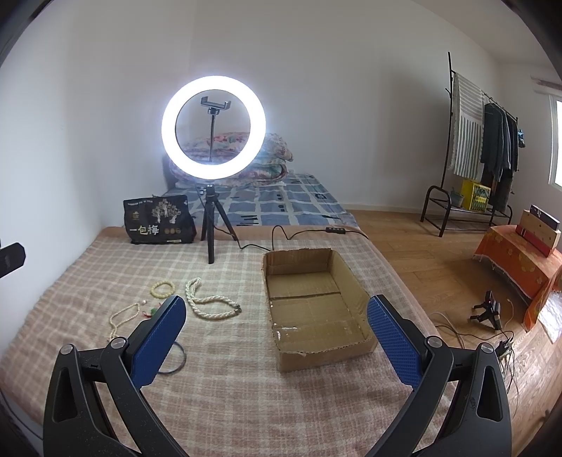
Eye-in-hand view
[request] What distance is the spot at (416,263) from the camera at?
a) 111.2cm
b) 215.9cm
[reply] a)
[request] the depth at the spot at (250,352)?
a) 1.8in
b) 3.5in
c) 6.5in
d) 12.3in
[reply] d)
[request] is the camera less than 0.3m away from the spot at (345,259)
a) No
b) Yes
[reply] a)
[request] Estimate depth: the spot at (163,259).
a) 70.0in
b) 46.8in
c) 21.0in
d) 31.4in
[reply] c)
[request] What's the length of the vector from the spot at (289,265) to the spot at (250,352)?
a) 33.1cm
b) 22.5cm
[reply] b)
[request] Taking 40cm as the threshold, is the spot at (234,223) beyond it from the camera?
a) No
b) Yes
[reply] b)
